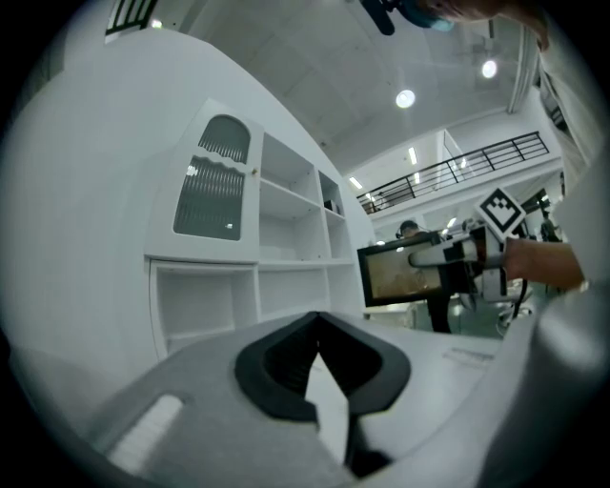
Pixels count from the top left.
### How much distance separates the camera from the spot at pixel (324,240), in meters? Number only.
0.802

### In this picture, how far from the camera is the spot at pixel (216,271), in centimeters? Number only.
39.5

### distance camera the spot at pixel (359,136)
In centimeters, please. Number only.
402.5

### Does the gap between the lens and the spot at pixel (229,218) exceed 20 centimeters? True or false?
True

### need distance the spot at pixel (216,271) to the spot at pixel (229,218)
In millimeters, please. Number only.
169

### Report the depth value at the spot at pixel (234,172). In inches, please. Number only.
18.2

